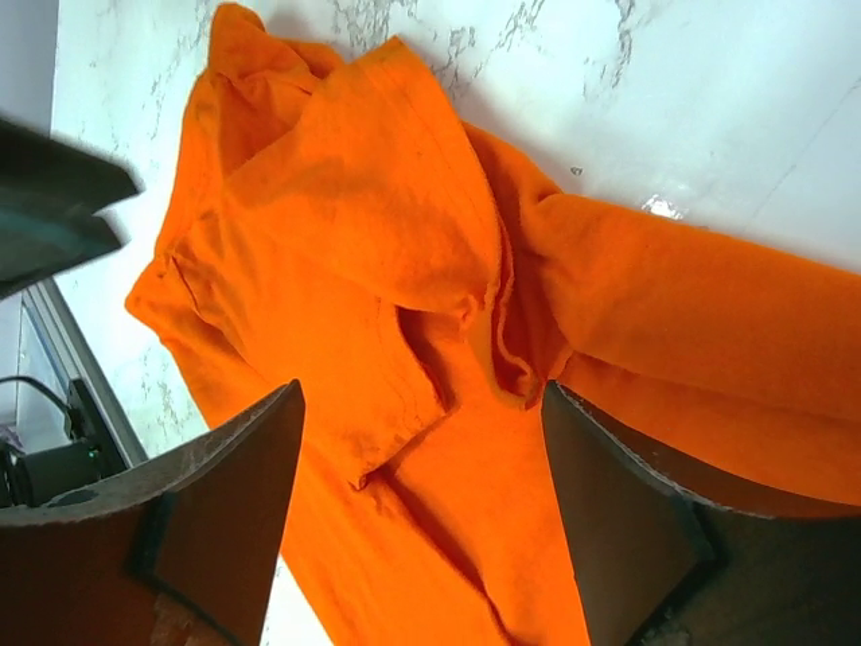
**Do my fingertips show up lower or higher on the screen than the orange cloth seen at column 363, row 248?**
In the photo, the fingertips appear lower than the orange cloth seen at column 363, row 248.

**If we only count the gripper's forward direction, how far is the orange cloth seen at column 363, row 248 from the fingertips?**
About 2.8in.

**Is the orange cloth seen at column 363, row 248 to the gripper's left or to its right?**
Left for the orange cloth seen at column 363, row 248.

